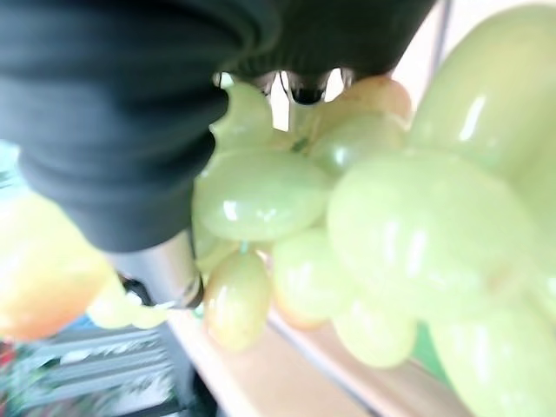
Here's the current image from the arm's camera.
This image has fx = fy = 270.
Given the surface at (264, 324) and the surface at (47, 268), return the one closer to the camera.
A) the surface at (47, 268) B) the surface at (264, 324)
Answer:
A
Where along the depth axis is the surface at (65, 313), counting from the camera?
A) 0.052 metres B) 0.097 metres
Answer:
B
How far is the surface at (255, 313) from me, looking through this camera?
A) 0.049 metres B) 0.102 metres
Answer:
B
